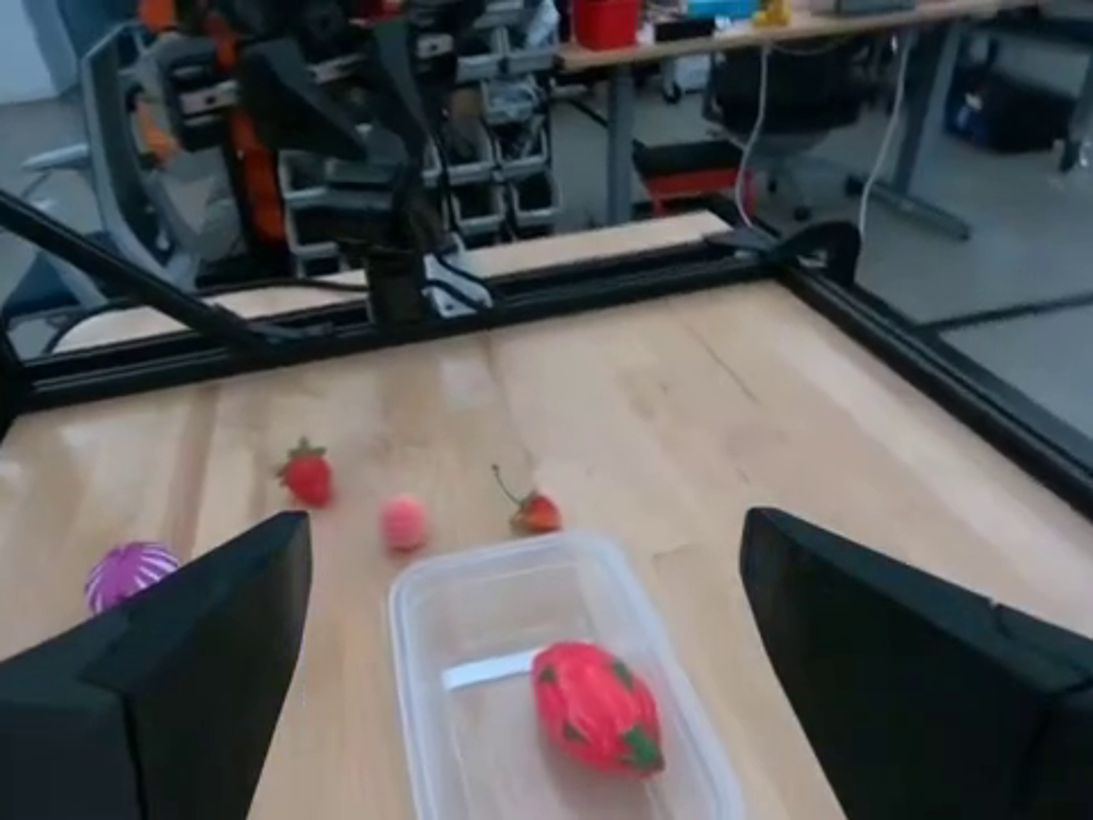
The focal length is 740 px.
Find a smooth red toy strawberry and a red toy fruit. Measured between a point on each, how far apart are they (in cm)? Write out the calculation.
Smooth red toy strawberry: at (306, 474), depth ≈ 50.3 cm
Red toy fruit: at (595, 698), depth ≈ 31.7 cm
Difference in the image plane ≈ 18.1 cm
Depth difference = 50.3 - 31.7 = 18.6 cm
Straight-line distance = sqrt(difference in the image plane^2 + depth difference^2) = sqrt(18.1^2 + 18.6^2) = 26.0 cm
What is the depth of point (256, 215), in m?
2.51
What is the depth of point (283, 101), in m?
0.39
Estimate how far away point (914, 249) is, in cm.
255.9
